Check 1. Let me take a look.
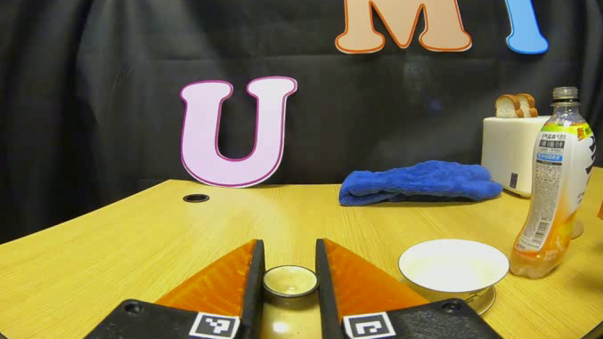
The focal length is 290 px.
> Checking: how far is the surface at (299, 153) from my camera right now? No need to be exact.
roughly 752 millimeters
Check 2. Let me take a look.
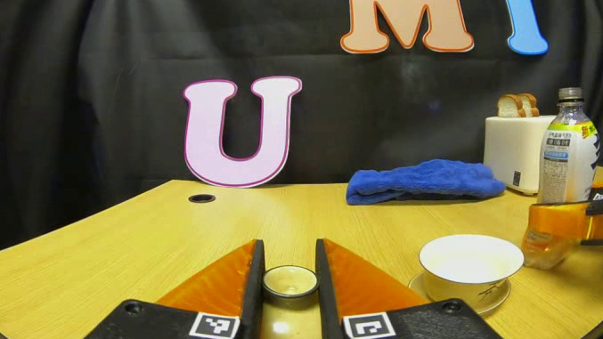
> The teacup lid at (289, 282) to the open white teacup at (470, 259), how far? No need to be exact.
roughly 157 millimeters
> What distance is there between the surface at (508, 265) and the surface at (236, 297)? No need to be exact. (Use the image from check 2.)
roughly 195 millimeters
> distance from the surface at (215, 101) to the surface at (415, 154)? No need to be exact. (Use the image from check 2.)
roughly 568 millimeters
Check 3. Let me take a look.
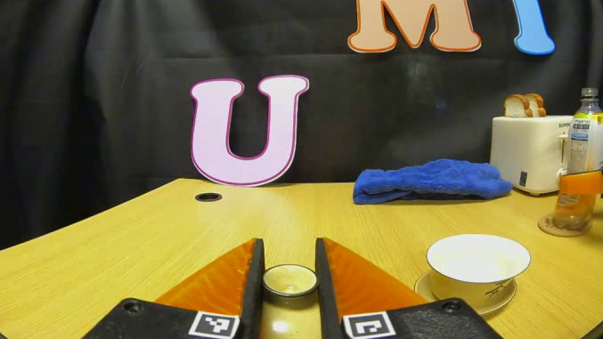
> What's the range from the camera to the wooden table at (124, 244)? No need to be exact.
roughly 303 millimeters
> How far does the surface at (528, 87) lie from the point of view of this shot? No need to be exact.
roughly 645 millimeters
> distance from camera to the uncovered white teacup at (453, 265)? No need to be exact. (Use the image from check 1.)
roughly 175 millimeters
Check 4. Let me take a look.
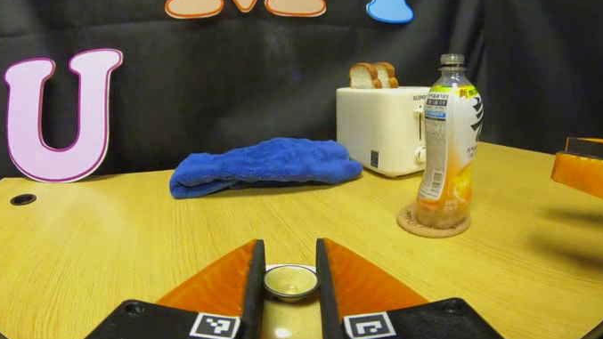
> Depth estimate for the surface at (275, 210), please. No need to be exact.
roughly 393 millimeters
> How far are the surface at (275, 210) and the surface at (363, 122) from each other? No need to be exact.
roughly 307 millimeters
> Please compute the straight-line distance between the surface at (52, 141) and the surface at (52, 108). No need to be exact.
roughly 89 millimeters
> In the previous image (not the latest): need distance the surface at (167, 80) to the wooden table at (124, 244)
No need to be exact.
roughly 607 millimeters
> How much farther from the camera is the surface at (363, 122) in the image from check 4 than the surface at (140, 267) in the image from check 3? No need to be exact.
325 millimeters
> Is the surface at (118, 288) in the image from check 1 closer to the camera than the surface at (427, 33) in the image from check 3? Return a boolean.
true
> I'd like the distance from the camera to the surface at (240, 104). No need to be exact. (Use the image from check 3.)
roughly 741 millimeters
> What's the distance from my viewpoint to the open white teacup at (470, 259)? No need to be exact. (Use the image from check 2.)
roughly 195 millimeters
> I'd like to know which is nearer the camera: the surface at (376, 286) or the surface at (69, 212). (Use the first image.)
the surface at (376, 286)
